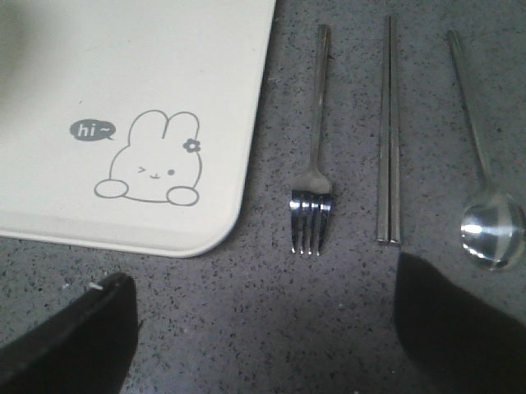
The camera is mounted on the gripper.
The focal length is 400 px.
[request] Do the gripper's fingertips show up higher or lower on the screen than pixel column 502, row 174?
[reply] The gripper's fingertips are lower in the picture.
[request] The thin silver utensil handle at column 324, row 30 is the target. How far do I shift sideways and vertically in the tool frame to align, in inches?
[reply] It's 1.8 in right and 2.9 in up.
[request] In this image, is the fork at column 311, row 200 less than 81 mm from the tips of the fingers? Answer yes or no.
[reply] No
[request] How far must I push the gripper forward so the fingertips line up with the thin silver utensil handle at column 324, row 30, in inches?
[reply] About 9.5 in.
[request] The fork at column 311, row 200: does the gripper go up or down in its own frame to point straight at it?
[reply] In the gripper's frame, pointing straight at the fork at column 311, row 200 requires the gripper to move down.
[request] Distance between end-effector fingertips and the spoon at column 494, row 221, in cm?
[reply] About 18.6 cm straight-line.
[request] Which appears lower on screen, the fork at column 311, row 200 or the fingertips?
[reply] In the image, the fingertips appear lower than the fork at column 311, row 200.
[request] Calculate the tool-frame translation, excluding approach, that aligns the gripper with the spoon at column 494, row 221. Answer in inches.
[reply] It's 5.3 in right and 1.3 in down in the gripper's frame.
